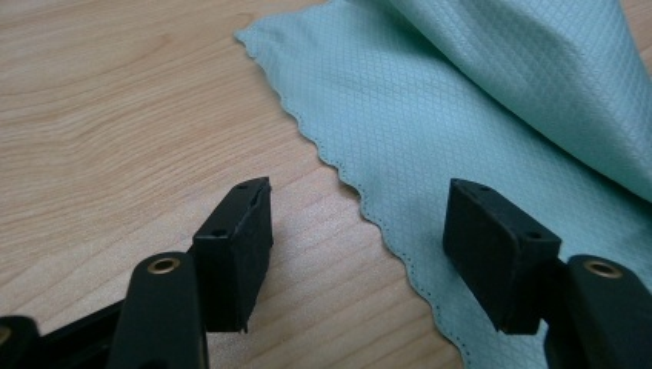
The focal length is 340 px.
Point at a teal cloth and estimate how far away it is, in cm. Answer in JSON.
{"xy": [426, 88], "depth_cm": 14.4}
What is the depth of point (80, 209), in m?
0.114
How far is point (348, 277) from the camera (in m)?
0.103
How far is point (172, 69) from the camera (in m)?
0.150
